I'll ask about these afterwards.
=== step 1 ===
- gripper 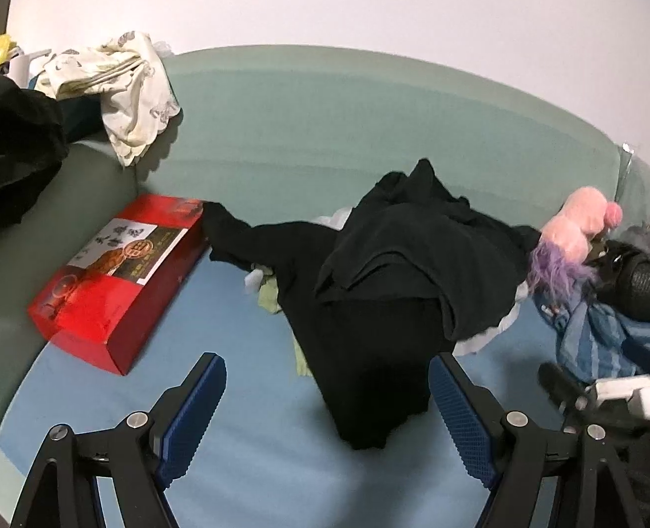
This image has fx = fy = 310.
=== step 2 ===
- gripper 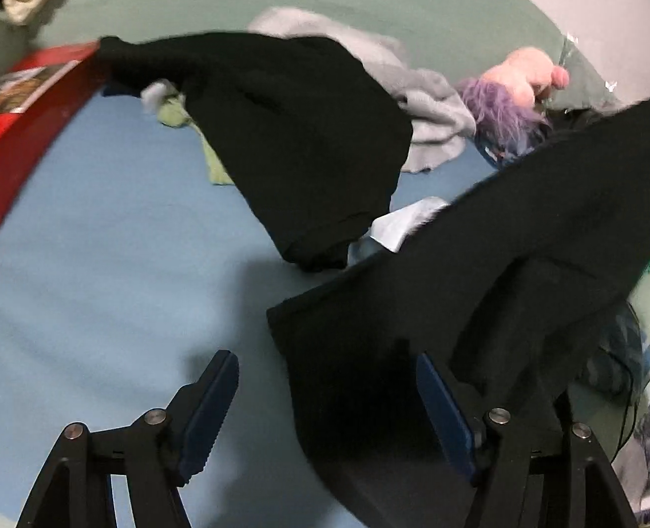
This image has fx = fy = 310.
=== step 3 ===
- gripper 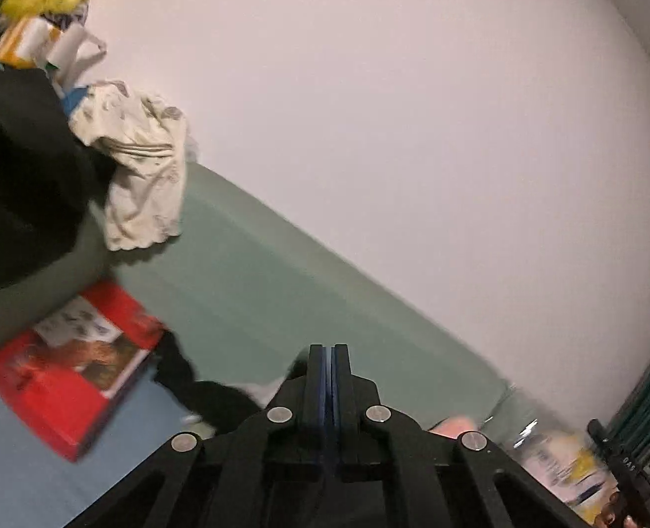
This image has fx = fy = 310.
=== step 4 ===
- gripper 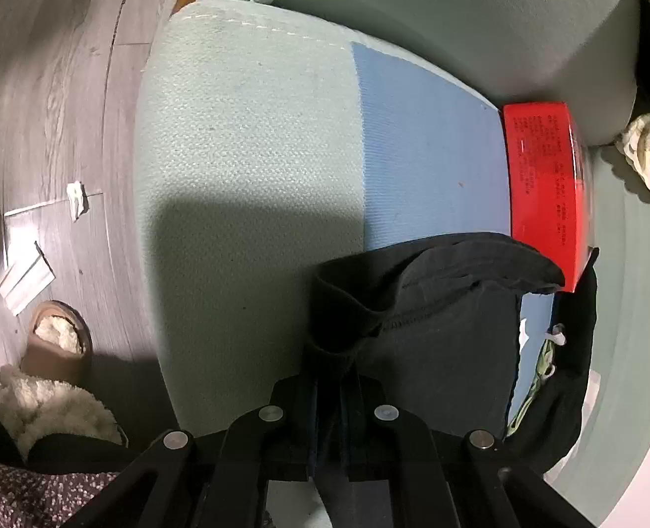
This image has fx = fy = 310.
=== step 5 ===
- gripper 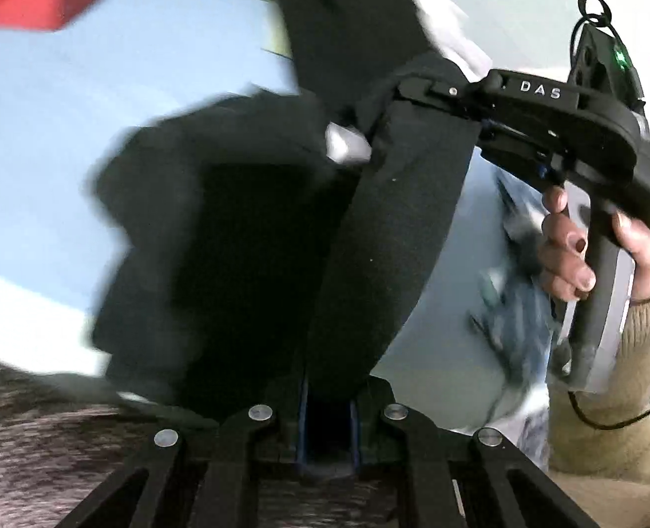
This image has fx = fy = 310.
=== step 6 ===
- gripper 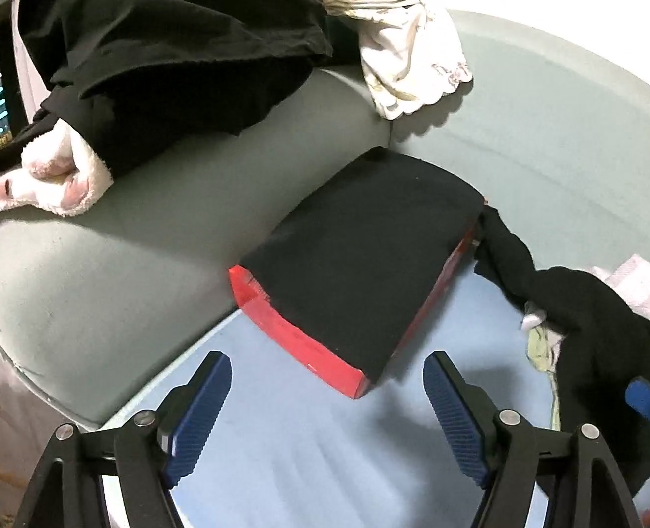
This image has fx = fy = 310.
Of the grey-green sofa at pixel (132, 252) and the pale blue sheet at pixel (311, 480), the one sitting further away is the grey-green sofa.
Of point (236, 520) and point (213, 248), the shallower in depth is point (236, 520).
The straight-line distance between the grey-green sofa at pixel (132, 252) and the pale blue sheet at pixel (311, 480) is 28.5 centimetres.
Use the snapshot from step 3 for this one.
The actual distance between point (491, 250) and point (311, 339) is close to 49.5 centimetres.
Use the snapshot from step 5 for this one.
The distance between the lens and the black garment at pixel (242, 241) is 20.3 centimetres.
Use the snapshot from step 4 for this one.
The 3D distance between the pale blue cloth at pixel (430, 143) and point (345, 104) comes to 6.9 centimetres.
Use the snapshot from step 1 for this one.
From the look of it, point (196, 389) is 8.1 centimetres from the camera.
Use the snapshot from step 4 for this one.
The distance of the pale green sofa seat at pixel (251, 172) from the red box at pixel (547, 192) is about 26.4 centimetres.
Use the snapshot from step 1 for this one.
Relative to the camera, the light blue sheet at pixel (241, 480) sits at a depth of 24.3 centimetres.
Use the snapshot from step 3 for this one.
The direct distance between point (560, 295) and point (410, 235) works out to 53.6 centimetres.
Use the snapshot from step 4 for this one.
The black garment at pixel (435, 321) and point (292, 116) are 13.1 centimetres apart.
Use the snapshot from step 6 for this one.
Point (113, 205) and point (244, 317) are 19.7 centimetres apart.
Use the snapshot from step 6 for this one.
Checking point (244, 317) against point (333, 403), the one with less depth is point (333, 403).
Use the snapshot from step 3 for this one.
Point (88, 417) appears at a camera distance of 28.1 centimetres.
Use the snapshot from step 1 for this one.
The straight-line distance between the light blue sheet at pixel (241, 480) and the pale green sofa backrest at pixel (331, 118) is 53.5 centimetres.
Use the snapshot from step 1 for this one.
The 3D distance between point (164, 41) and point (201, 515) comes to 81.9 centimetres.
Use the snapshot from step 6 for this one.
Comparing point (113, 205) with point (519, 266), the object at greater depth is point (519, 266).
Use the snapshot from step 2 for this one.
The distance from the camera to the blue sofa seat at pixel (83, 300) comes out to 15.9 centimetres.
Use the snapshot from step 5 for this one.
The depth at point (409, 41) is 27.4 centimetres.
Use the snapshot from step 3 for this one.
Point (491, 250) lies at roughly 70.1 centimetres from the camera.
